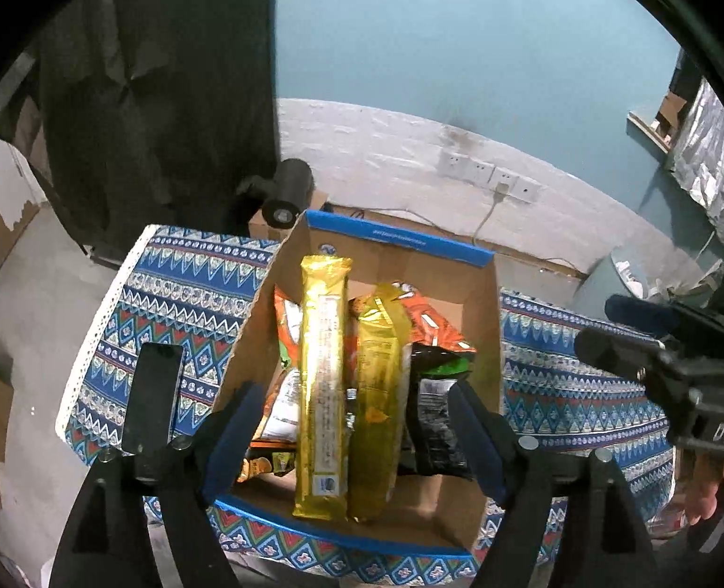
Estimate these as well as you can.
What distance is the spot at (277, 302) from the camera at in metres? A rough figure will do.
Close to 0.26 metres.

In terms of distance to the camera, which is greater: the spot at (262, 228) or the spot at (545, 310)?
The spot at (262, 228).

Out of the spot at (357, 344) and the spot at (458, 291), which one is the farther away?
The spot at (458, 291), it's more distant.

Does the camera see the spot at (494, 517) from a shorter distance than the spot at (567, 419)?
Yes.

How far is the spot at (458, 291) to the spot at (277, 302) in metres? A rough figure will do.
Around 0.23 metres, point to point.

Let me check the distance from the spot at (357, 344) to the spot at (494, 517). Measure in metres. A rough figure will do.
It comes to 0.26 metres.

